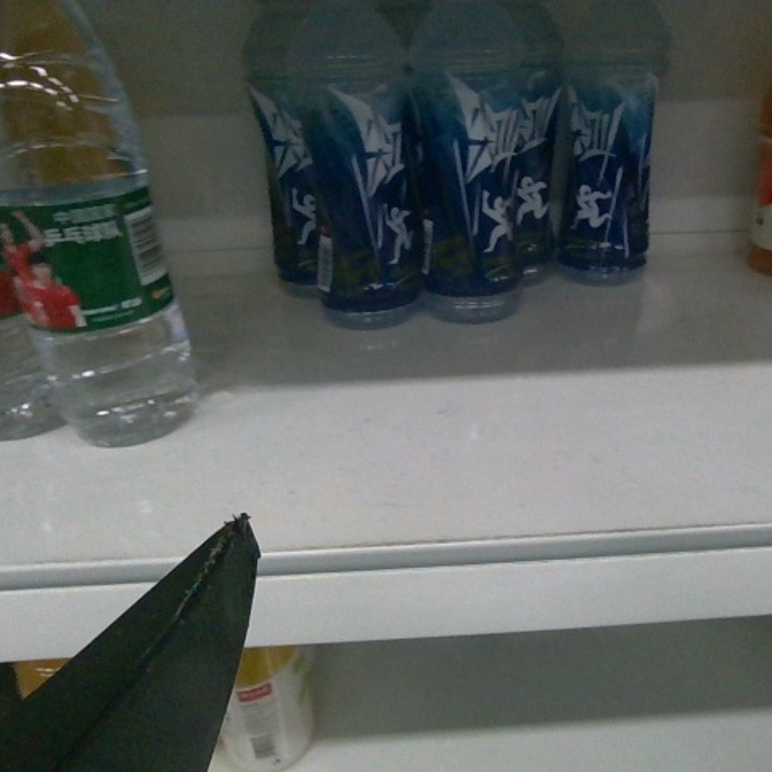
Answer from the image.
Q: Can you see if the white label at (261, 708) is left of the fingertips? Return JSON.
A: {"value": true}
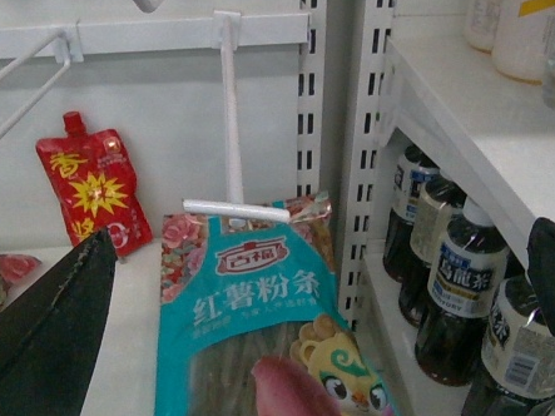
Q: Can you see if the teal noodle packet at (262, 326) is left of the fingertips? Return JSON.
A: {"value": true}
